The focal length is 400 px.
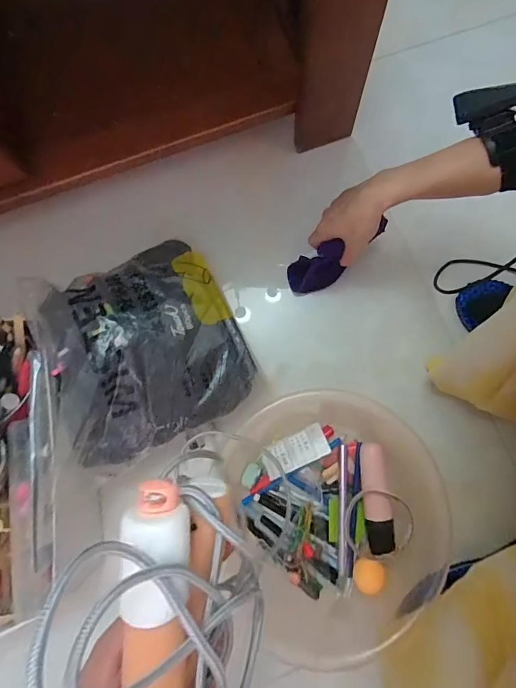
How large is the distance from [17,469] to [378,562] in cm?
42.6

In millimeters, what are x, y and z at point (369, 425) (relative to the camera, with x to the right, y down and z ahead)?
(159, 106, 572)

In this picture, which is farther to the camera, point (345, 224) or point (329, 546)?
point (329, 546)

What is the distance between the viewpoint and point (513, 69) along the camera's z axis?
0.783 metres

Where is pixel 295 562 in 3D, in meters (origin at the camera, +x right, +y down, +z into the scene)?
(0.052, 0.265, 0.552)

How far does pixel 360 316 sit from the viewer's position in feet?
2.026

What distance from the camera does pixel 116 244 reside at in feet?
2.299

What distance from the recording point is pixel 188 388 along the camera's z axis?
503mm

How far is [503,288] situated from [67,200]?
692mm

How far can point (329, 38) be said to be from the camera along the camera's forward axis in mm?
461

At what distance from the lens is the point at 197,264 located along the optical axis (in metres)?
0.537

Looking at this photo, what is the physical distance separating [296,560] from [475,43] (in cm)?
97.3

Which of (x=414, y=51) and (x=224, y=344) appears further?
(x=414, y=51)

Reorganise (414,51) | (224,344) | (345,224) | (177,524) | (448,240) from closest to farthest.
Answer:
(177,524) → (345,224) → (224,344) → (448,240) → (414,51)

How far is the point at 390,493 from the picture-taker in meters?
0.535

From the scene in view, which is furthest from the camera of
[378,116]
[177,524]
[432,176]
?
[378,116]

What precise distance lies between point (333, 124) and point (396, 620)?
68.8 cm

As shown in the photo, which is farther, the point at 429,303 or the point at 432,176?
the point at 429,303

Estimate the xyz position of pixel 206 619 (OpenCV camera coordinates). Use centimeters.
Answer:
(-2.4, 13.5, 23.0)

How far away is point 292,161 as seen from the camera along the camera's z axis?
2.122 feet

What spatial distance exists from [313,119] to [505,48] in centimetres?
52.8

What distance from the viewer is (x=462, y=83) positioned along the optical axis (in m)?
0.789

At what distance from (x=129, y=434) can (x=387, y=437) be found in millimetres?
338
